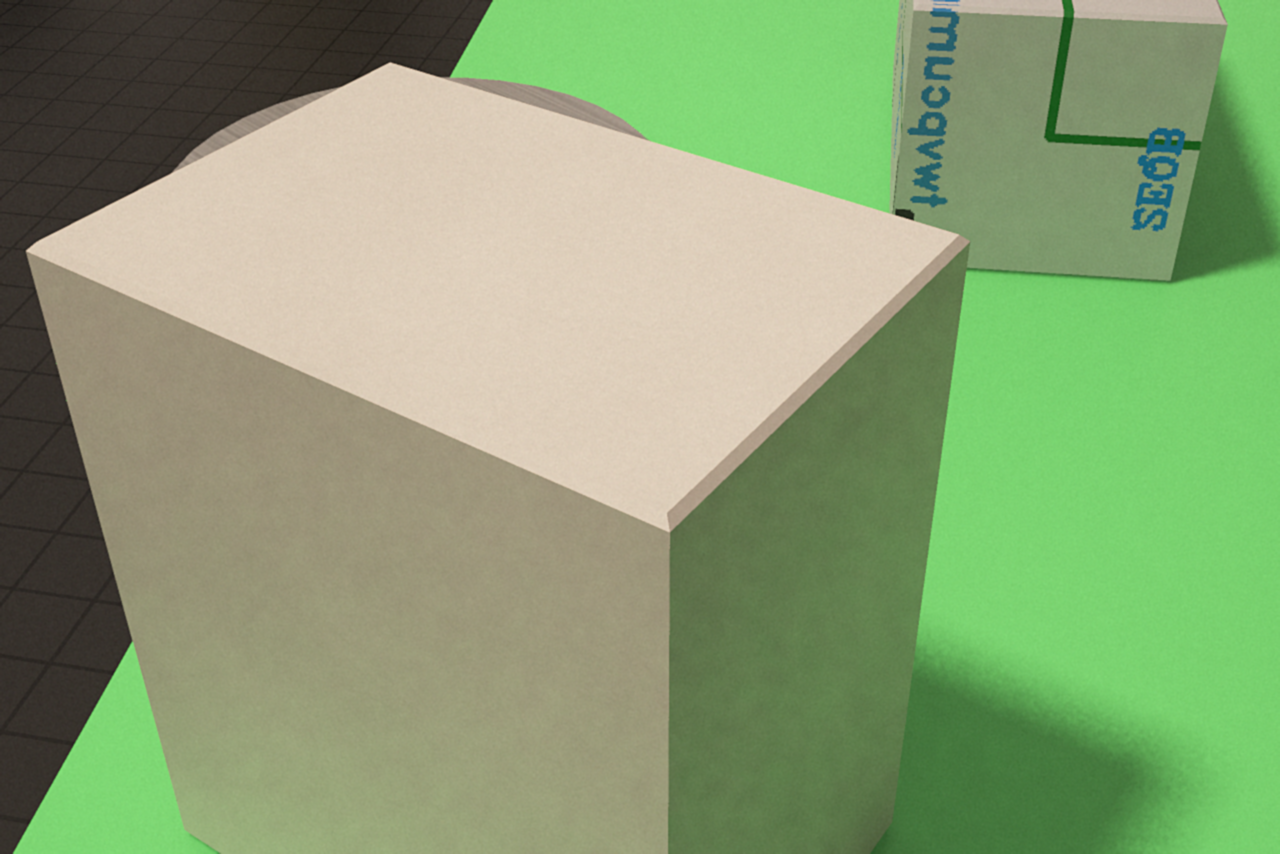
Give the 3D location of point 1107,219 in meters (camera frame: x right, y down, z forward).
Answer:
(0.083, -0.037, 0.279)

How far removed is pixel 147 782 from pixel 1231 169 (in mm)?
241

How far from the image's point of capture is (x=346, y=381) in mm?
122

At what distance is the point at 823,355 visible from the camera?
4.89 inches

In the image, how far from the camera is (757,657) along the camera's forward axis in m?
0.131

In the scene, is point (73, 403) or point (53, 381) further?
point (53, 381)

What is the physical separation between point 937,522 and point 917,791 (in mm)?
52

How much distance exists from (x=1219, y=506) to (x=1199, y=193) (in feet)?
0.330

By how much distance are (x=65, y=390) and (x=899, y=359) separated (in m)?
0.078

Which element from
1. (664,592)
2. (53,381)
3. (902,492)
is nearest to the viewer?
(664,592)

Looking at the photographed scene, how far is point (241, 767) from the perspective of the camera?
0.553 ft

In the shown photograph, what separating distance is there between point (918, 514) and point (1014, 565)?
2.97 inches

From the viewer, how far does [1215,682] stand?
0.206 m

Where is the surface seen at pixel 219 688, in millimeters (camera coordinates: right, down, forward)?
(-43, 27, 162)

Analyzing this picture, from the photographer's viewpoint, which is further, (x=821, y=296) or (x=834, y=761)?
(x=834, y=761)

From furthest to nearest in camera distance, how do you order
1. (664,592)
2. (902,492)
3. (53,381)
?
1. (53,381)
2. (902,492)
3. (664,592)

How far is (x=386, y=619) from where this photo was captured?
5.35 inches

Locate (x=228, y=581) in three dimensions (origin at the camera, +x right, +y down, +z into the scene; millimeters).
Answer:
(-39, 15, 149)

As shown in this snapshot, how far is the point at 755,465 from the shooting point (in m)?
0.117

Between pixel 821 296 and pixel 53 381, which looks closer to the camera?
pixel 821 296

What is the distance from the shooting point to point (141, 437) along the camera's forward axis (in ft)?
0.475

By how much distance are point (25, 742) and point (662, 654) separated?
0.121 meters

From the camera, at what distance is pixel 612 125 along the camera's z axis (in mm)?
260
